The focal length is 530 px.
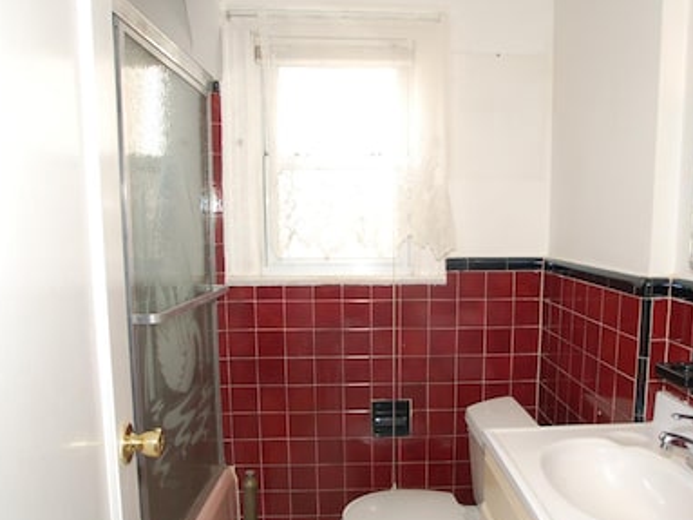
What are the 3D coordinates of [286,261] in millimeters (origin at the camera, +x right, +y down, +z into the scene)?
(-224, 13, 2109)

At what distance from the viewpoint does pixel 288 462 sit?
7.00ft

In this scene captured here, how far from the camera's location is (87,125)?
79cm

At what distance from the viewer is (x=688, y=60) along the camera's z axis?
50.7 inches

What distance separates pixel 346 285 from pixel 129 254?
2.92 feet

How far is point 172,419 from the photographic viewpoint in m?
1.64

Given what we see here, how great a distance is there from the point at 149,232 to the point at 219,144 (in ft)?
2.19

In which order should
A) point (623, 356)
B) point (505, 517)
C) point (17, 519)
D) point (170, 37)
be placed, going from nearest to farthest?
point (17, 519)
point (505, 517)
point (623, 356)
point (170, 37)

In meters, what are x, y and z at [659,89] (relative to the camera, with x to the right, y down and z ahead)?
(0.80, -0.43, 1.31)

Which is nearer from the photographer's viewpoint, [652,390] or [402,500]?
[652,390]

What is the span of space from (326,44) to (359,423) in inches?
57.5

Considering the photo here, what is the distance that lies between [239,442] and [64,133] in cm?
168

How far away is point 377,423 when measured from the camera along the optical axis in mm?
2108

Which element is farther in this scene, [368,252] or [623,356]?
[368,252]

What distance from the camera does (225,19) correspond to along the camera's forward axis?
2.05 meters

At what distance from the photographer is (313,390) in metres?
2.11

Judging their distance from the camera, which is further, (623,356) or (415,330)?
(415,330)

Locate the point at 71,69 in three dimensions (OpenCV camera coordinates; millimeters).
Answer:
(-359, -248, 757)

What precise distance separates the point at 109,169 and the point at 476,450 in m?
1.56

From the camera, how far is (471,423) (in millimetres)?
1817

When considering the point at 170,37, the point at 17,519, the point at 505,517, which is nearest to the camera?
the point at 17,519

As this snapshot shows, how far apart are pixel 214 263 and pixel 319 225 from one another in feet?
1.40

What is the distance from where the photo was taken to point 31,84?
0.66 meters
